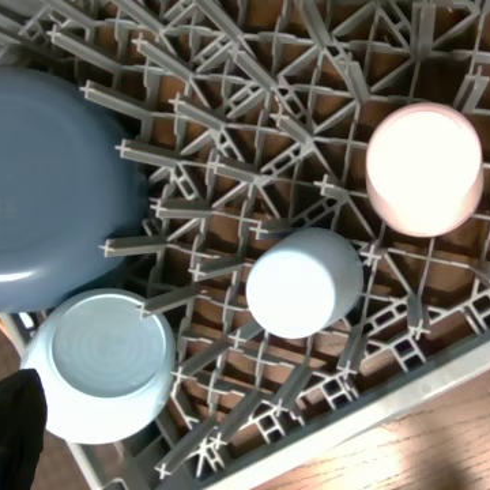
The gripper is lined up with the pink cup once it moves 7.7 centimetres right and 0.8 centimetres up.
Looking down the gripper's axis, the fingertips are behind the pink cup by 15.1 centimetres.
